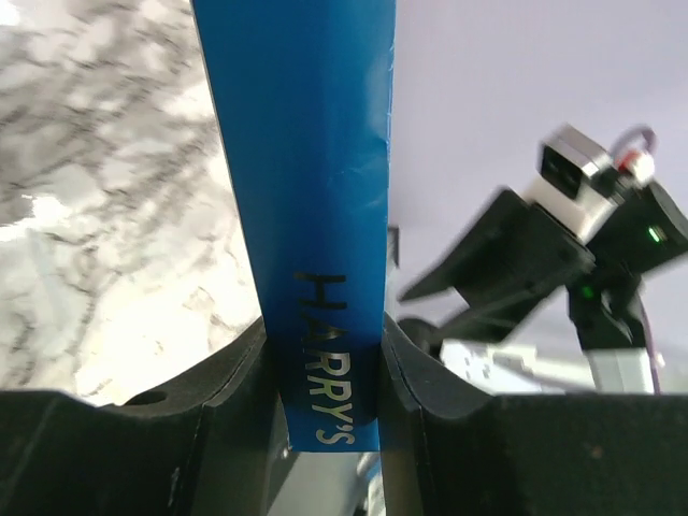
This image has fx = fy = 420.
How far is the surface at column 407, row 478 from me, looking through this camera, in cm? 6.7 cm.
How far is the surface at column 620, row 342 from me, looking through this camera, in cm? 40.7 cm.
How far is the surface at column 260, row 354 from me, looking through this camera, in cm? 10.3 cm.
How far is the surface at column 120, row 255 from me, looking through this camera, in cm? 25.1 cm.
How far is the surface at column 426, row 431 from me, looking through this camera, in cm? 5.3 cm.
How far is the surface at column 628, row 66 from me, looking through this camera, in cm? 59.2 cm.
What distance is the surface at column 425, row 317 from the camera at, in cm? 94.3 cm.
